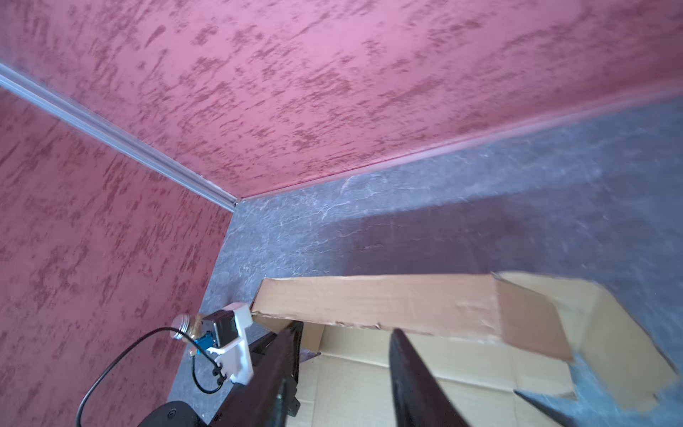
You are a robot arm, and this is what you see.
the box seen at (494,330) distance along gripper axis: 0.053 m
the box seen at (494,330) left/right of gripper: right
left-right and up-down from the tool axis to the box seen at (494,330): right: 0.114 m, then down: 0.062 m
